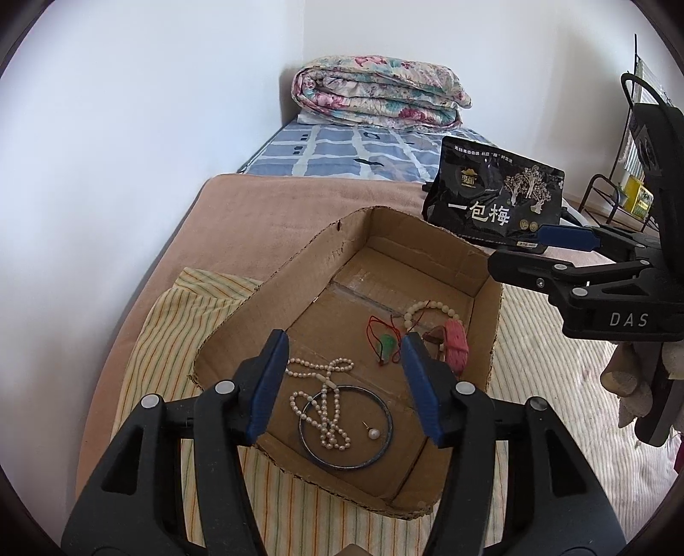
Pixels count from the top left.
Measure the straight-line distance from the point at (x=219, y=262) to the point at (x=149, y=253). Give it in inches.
4.7 inches
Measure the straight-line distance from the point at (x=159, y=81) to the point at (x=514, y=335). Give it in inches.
22.2 inches
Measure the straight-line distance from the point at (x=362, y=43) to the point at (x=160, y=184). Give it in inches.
54.7 inches
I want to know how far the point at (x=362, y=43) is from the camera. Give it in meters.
1.046 meters
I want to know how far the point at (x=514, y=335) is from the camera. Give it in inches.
9.7 inches
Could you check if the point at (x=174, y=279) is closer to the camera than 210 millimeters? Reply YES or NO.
NO
